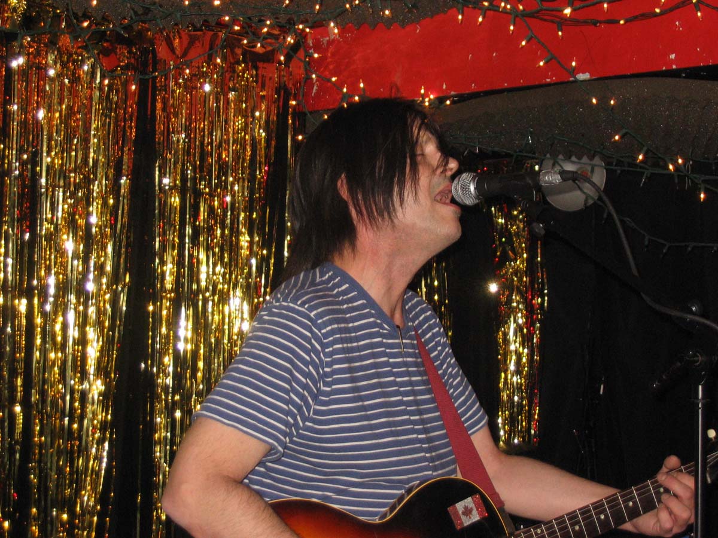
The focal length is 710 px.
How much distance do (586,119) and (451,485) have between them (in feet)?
6.36

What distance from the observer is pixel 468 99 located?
3.31 meters

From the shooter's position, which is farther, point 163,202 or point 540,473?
point 163,202

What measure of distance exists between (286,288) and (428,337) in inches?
22.6

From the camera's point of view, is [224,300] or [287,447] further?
[224,300]

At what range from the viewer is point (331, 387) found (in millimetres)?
1671

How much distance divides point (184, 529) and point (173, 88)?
2.46 meters

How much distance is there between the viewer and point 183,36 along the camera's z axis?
11.2ft

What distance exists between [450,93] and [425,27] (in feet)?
1.01

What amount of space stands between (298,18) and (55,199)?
1392mm

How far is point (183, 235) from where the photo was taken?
11.4 ft

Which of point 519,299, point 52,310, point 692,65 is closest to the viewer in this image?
point 692,65

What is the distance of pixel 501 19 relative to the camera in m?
2.81

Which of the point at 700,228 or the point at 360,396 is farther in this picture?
the point at 700,228

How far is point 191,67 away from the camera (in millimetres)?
3533

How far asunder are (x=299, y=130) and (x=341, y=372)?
2325 mm

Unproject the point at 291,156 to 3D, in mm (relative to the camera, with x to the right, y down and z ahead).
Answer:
(-357, -598, 3762)

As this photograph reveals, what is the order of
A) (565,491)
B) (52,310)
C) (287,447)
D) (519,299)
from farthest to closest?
1. (519,299)
2. (52,310)
3. (565,491)
4. (287,447)

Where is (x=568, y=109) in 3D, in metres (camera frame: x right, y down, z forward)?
(0.91, -0.69, 3.06)

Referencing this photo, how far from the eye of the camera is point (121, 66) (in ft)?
10.9

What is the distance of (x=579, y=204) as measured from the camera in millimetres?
4113

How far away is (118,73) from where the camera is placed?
123 inches

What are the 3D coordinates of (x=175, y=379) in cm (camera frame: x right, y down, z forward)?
(-89, 54, 346)
